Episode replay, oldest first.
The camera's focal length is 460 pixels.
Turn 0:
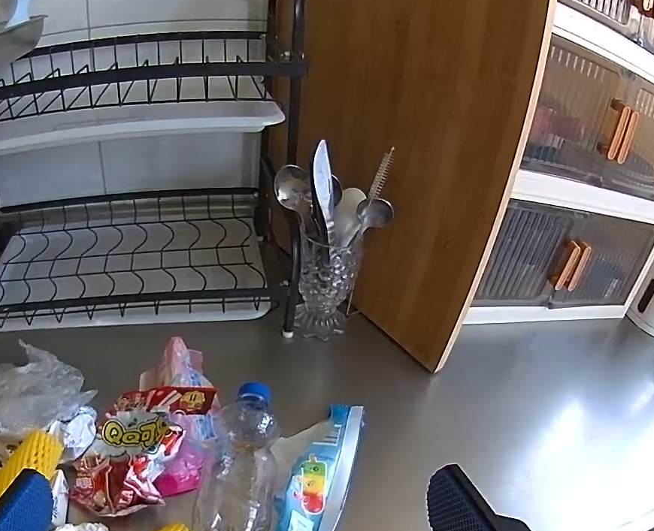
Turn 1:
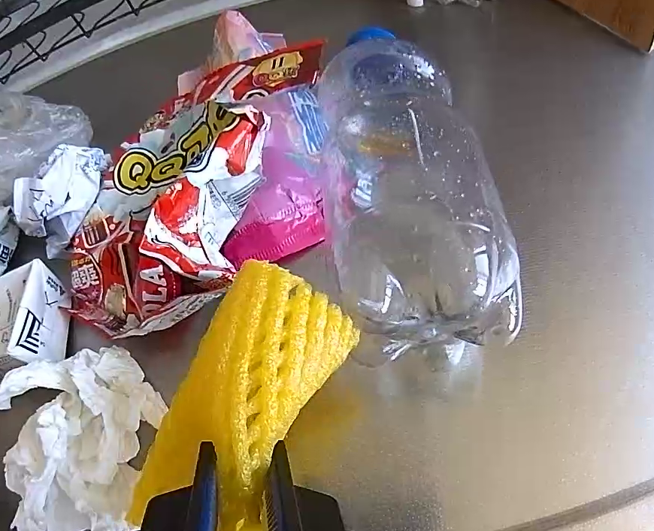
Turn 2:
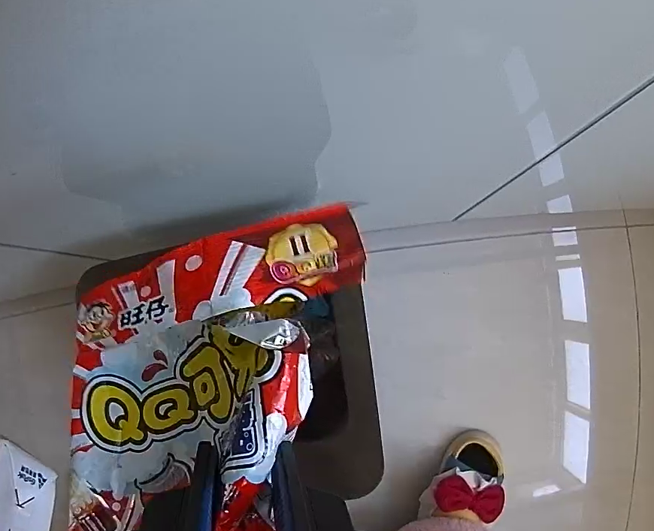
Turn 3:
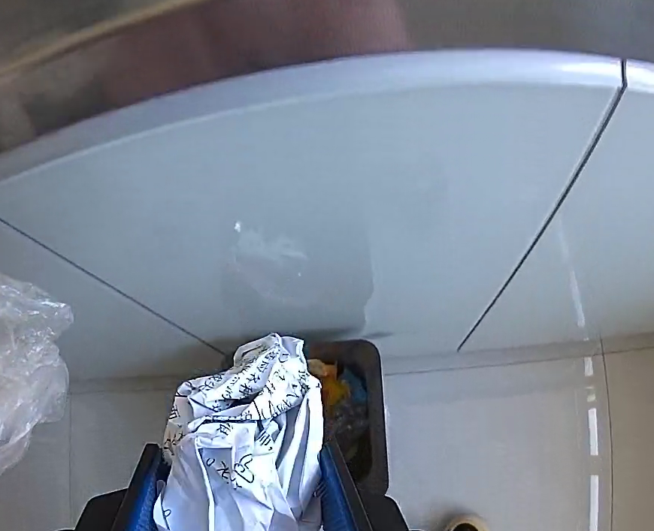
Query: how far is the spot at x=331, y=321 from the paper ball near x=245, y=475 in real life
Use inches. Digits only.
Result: 17.7
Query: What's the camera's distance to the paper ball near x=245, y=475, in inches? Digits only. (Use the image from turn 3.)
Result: 3.7
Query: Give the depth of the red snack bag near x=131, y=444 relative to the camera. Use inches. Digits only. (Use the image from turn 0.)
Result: 13.6
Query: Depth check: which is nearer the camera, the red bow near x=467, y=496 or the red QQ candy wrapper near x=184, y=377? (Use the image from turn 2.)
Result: red QQ candy wrapper
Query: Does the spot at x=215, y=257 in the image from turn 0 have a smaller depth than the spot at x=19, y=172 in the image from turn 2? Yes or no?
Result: no
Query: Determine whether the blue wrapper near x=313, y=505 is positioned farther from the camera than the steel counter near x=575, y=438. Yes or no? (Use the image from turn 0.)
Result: no
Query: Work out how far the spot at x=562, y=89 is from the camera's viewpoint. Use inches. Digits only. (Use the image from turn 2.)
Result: 6.8
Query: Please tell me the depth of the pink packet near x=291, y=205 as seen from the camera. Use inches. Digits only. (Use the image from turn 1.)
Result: 7.5
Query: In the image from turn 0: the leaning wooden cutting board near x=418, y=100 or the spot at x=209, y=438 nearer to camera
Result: spot at x=209, y=438
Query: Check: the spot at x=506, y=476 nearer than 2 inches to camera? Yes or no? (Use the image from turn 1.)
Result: no
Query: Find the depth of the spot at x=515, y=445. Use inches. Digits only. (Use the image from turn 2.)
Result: 24.1
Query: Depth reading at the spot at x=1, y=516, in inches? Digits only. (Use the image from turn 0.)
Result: 2.6
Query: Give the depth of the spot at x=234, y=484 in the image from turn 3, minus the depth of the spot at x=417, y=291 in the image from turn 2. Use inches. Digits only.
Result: -20.9
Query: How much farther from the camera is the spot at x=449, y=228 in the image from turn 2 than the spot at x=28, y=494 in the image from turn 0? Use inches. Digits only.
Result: 21.7
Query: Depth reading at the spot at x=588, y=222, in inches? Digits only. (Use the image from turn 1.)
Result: 7.3
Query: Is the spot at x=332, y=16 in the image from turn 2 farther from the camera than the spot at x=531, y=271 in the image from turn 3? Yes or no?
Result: no
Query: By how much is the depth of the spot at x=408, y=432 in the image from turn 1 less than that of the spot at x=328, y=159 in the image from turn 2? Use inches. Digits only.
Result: 4.1
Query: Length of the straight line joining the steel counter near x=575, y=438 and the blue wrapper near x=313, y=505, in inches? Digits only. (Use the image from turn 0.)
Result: 13.6
